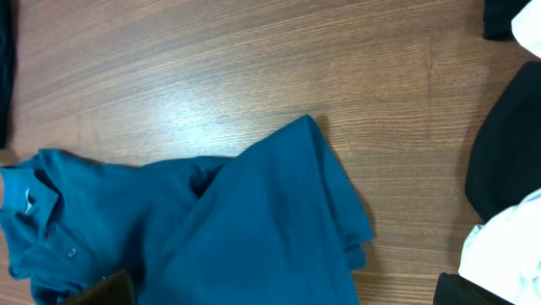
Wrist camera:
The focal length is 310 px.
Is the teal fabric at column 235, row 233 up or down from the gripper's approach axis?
Down.
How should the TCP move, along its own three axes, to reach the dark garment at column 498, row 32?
Right by 0.163 metres / up by 0.071 metres / forward by 0.201 metres.
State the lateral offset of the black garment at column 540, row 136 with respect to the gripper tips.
Right by 0.181 metres.
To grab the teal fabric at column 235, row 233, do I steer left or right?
Left.
